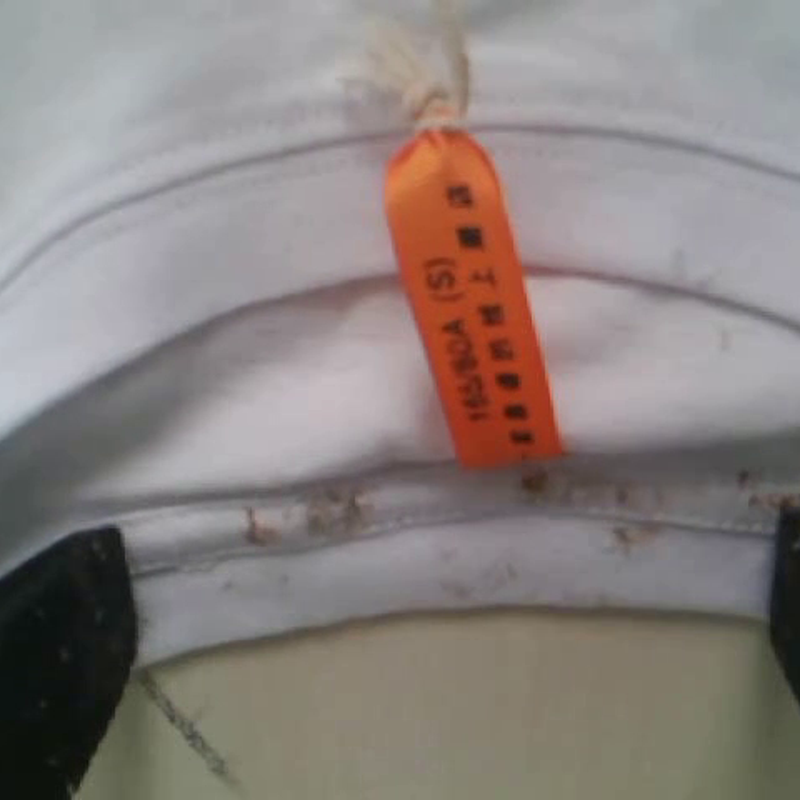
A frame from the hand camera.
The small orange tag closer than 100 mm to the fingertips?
Yes.
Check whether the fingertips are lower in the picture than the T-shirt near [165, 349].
Yes.
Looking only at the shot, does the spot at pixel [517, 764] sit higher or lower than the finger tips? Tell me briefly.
The spot at pixel [517, 764] is lower in the shot.
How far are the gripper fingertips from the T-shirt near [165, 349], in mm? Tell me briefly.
It's 52 mm.
